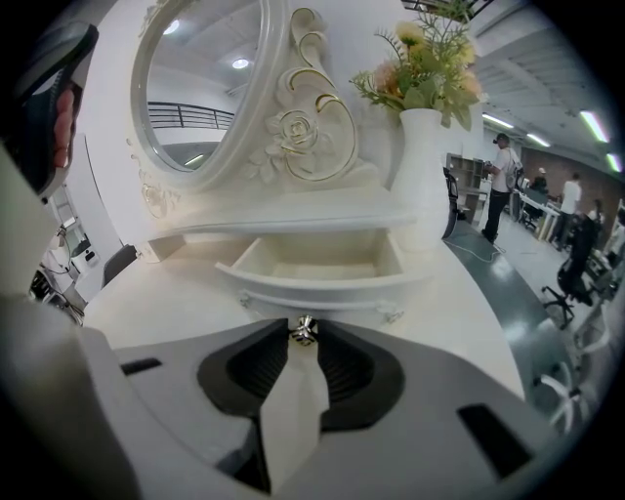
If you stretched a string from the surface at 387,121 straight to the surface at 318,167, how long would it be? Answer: 5.1 inches
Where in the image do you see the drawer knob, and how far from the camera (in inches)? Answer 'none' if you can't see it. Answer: 304,329, 3.9 inches
